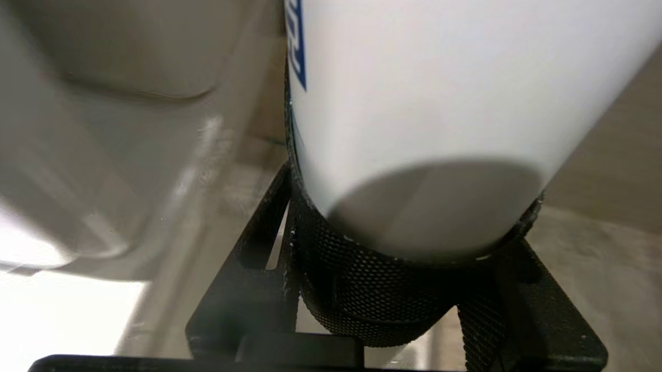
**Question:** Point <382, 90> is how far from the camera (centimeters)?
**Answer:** 4.6

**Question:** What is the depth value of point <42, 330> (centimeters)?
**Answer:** 14.8

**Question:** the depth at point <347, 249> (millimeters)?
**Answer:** 69

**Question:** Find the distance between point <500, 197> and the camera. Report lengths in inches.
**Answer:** 2.2

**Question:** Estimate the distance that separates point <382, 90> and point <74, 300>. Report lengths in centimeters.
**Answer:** 16.8

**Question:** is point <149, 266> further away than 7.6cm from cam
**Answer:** yes

